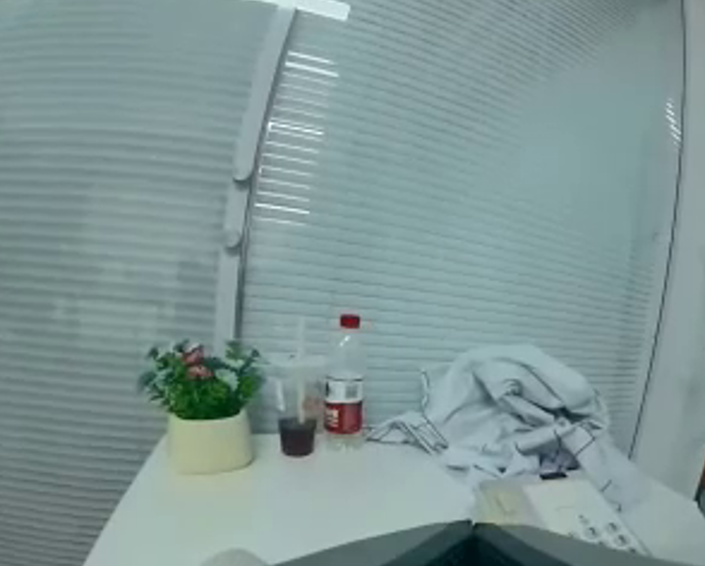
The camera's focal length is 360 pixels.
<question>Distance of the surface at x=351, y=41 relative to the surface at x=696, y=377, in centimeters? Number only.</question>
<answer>136.2</answer>
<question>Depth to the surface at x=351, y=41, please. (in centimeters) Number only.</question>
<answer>65.2</answer>
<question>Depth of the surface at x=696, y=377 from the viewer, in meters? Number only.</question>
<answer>0.798</answer>
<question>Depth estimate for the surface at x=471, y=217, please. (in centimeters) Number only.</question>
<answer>69.8</answer>
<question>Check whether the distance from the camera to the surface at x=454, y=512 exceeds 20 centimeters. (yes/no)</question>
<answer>Yes.</answer>
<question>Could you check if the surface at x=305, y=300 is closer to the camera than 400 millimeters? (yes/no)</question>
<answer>No.</answer>
